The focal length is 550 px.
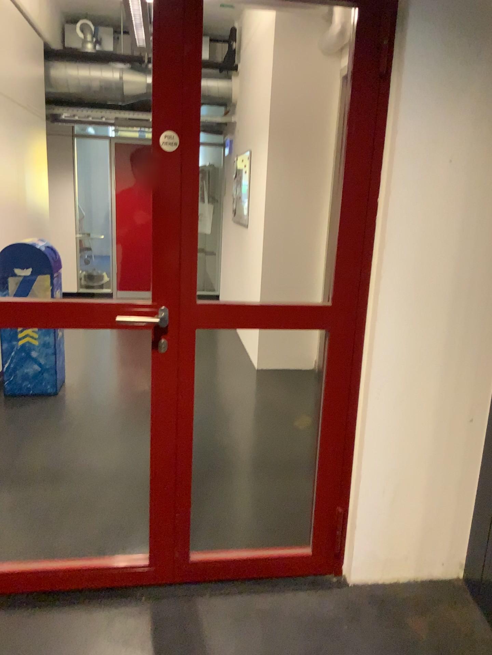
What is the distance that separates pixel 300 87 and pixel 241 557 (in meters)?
3.56

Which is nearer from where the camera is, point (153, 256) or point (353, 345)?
point (153, 256)

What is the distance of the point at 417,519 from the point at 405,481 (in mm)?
180

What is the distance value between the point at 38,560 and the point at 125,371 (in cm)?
250

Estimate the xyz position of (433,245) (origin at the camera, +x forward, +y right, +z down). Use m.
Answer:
(1.87, 0.64, -0.27)

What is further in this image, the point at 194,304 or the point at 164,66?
the point at 194,304

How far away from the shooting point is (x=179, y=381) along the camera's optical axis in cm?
189

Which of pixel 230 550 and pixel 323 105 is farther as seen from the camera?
pixel 323 105

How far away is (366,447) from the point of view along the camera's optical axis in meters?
2.01

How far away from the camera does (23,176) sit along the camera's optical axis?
4609 mm

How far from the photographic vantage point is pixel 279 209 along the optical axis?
14.8ft

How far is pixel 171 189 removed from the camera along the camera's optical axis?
5.68 feet

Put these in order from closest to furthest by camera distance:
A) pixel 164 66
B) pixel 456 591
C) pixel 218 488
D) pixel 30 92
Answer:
pixel 164 66 < pixel 456 591 < pixel 218 488 < pixel 30 92

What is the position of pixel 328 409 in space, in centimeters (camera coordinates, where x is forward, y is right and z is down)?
(200, 30, 31)

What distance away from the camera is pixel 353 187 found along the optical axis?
1.81 m

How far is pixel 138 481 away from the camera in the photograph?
112 inches

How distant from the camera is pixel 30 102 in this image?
4.81 metres

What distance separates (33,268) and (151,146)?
2.48 metres

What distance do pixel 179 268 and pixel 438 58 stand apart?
1.06m

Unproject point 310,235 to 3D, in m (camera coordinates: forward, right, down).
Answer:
(4.54, 0.52, -0.75)

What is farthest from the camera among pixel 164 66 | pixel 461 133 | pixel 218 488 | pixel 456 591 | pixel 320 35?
pixel 320 35

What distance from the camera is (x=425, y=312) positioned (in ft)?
6.30

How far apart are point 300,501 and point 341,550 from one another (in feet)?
1.79
